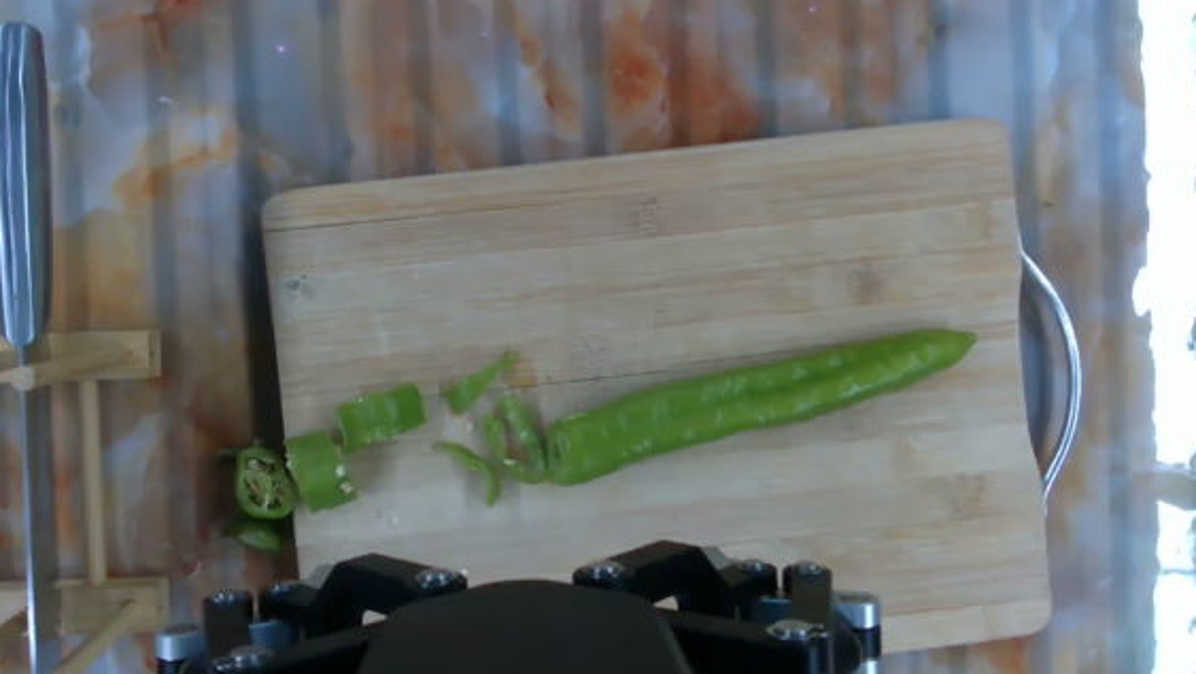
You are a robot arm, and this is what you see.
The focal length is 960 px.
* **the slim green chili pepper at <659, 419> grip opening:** 2.5cm
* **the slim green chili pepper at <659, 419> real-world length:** 19.4cm
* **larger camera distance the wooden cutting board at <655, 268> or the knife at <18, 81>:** The wooden cutting board
